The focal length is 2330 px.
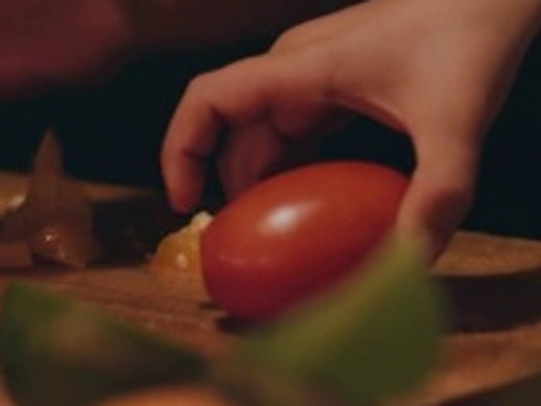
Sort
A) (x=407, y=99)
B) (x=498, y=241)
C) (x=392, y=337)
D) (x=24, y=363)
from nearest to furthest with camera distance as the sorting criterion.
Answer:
1. (x=392, y=337)
2. (x=24, y=363)
3. (x=407, y=99)
4. (x=498, y=241)

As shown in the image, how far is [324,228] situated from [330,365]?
1.76ft

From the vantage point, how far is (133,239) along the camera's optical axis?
1.30 metres

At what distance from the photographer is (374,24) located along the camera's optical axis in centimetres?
111

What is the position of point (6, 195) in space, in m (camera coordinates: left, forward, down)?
(0.17, 1.46, 0.00)

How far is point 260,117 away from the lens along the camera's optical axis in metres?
1.15

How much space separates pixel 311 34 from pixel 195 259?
153mm

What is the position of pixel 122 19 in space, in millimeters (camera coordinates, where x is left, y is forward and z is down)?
(75, 1177, -93)

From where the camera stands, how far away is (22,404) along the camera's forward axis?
28.1 inches

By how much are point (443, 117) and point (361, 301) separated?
582 millimetres

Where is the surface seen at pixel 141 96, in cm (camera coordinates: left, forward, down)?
(9, 165, -8)

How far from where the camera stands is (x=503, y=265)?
4.12ft

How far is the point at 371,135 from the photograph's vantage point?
1.60m

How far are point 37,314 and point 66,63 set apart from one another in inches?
20.5

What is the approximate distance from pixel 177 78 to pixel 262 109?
508 millimetres

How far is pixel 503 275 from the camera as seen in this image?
1.23 meters

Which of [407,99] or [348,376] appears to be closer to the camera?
[348,376]

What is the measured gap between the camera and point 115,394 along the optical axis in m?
0.64

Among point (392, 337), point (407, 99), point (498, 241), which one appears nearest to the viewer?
point (392, 337)

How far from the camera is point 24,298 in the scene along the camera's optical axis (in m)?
0.68

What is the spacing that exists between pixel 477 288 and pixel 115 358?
573mm

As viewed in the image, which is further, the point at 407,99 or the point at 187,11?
the point at 187,11
